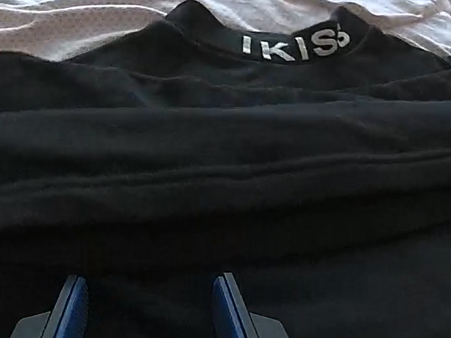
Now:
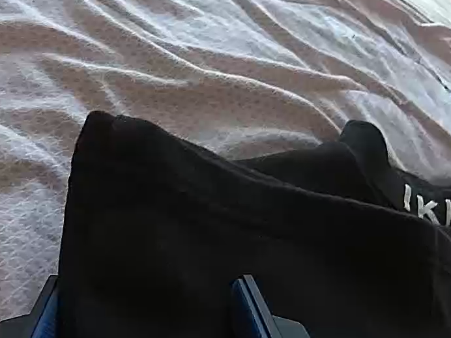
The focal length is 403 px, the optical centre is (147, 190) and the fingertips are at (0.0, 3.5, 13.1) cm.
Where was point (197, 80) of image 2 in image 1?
[41, 19]
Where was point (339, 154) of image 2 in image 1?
[156, 28]
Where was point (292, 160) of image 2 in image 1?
[114, 44]
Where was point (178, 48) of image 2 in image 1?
[33, 6]
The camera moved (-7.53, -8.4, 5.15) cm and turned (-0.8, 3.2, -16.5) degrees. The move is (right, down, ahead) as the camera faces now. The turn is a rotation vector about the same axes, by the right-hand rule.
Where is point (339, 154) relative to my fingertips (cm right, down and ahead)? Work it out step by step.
Same point in image 1: (156, 28)
Lens distortion: too large to triangulate
Depth ≈ 18.8 cm
Right of the camera ≈ 9.8 cm
Down from the camera ≈ -1.8 cm
From the fingertips = (right, down, depth) - fingertips = (9.8, -1.8, 18.8) - (0.0, 3.5, 13.1) = (9.8, -5.3, 5.7) cm
Would the fingertips close on that exact spot? no
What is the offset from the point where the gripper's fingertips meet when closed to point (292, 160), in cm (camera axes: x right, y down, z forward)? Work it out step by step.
Same point in image 1: (114, 44)
Lens distortion: small
Corrected for the turn = (114, 44) rotated by (0.8, -3.2, 16.5) degrees = (135, 31)
Parallax in x = 135 - 292 = -157 px
Pixels from centre = 135 - 147 = -12 px
Depth = (focal length · move right - pixels from centre · move ahead) / parallax = (403 · (-7.53) - (-12) · 5.15) / (-157) = (-3034.59 - (-61.8)) / (-157) = -2972.79 / (-157) = 18.9 cm
Right of the camera ≈ 7.2 cm
Down from the camera ≈ -1.5 cm
From the fingertips = (right, down, depth) - fingertips = (7.2, -1.5, 18.9) - (0.0, 3.5, 13.1) = (7.2, -5.0, 5.8) cm
Would the fingertips close on that exact spot? no
